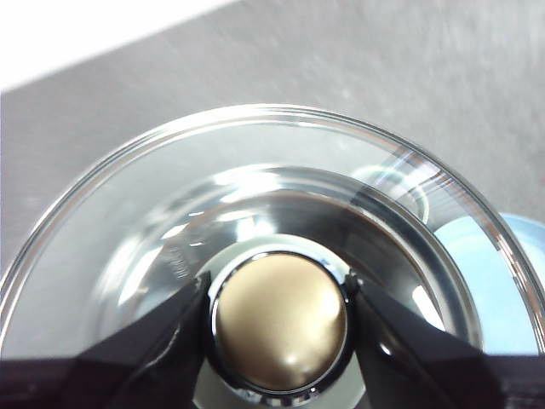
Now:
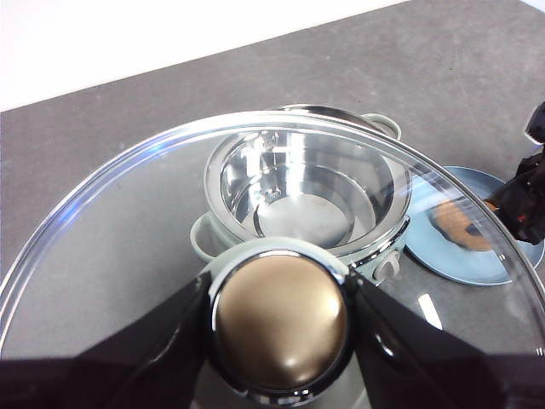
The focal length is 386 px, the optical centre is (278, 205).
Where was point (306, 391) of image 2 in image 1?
moved
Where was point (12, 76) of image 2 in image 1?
out of view
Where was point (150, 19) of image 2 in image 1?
out of view
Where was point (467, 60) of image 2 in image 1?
[458, 33]
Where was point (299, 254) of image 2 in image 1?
moved
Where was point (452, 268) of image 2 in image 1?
hidden
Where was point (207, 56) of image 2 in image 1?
[99, 54]
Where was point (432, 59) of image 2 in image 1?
[413, 34]
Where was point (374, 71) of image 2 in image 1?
[341, 59]
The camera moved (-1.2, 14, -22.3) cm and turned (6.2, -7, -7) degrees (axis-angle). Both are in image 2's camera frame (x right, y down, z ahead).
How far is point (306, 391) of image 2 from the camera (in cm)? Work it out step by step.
Same point in image 1: it moved, so can't triangulate
Depth by eye ≈ 9.8 cm
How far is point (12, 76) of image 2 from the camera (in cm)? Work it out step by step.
Same point in image 1: out of view, so can't triangulate
Depth by eye ≈ 69.7 cm
